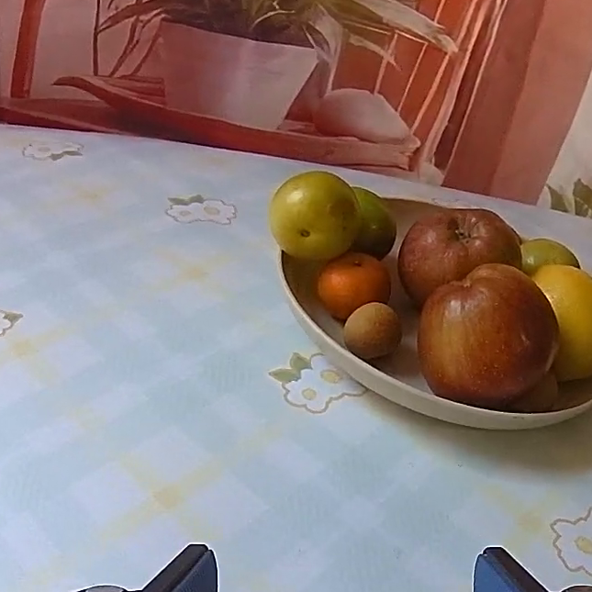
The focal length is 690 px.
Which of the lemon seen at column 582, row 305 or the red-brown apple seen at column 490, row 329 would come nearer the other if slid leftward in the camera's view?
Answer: The lemon
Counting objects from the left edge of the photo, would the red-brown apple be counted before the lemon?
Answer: Yes
